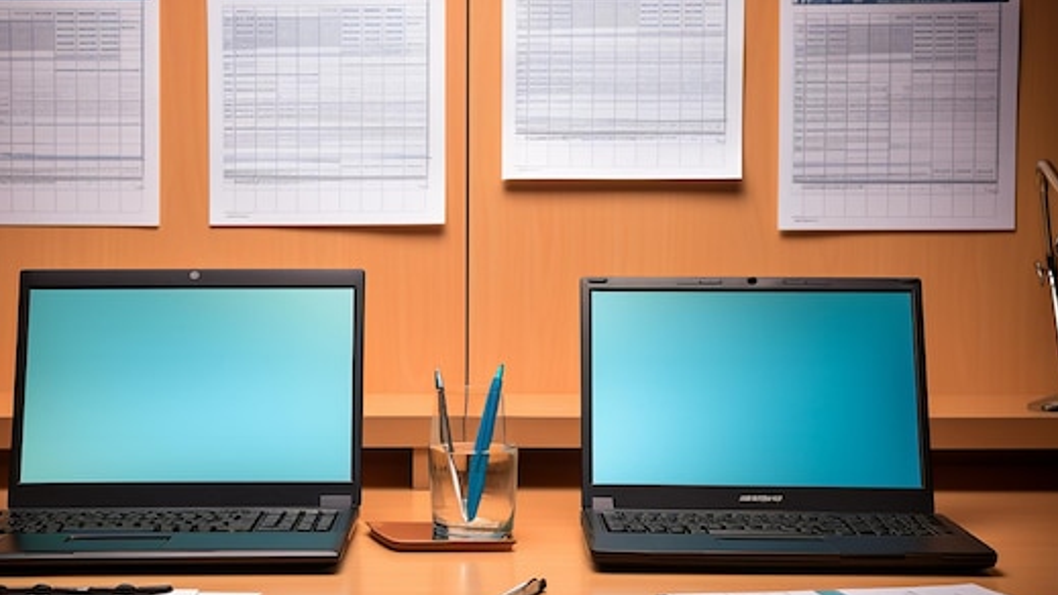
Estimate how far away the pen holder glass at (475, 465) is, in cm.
146.6
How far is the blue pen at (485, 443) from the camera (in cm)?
145.7
